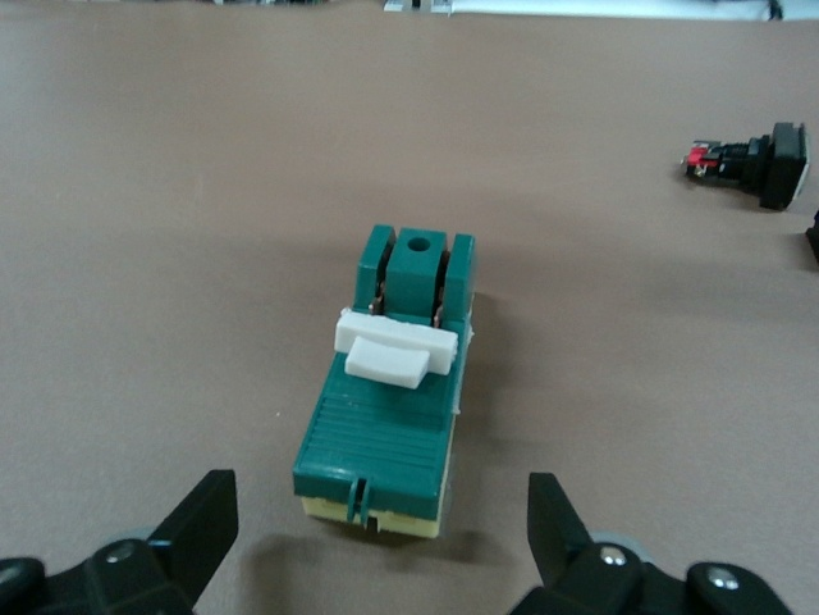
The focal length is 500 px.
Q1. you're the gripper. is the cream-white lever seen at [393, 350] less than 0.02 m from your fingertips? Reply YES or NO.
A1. NO

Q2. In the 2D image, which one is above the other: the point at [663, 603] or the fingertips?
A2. the fingertips

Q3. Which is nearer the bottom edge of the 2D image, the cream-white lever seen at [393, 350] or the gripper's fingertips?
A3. the gripper's fingertips

